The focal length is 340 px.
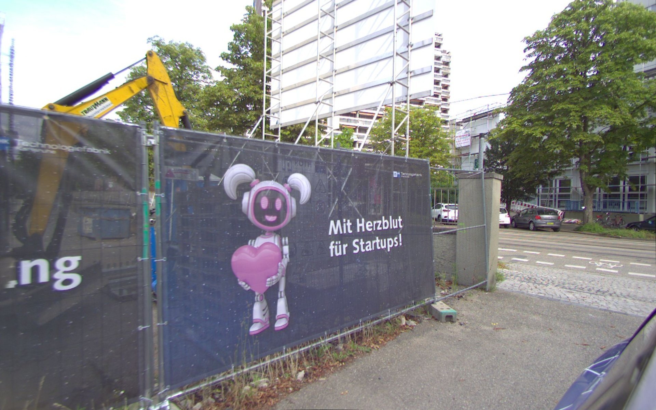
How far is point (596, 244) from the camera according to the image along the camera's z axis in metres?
14.0

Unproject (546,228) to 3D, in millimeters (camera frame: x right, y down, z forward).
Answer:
(15200, 1763, 23143)

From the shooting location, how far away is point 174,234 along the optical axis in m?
2.34

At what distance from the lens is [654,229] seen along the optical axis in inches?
698

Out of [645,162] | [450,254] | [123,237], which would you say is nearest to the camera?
[123,237]

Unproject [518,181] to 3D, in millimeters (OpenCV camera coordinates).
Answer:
(15191, -1494, 26454)

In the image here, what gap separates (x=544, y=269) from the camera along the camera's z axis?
885 cm

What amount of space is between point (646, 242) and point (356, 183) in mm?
18488

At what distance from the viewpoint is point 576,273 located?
8.34 m

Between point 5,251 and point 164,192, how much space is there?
87 cm

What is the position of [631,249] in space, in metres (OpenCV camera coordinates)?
(11.22, 1.71, 12.36)

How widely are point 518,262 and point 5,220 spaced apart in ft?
36.2

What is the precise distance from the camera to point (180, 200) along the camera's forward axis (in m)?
2.42

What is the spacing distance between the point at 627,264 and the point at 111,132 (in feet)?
41.8

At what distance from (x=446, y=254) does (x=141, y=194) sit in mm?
5501

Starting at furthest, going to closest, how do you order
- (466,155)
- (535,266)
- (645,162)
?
(466,155)
(645,162)
(535,266)

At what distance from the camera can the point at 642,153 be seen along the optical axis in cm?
2679

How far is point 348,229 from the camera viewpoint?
3.51m

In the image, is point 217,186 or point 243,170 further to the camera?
point 243,170

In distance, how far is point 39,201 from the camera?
1882 mm

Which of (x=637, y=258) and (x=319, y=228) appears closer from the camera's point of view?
(x=319, y=228)

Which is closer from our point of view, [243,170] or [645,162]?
[243,170]

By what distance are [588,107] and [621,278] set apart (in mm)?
14821
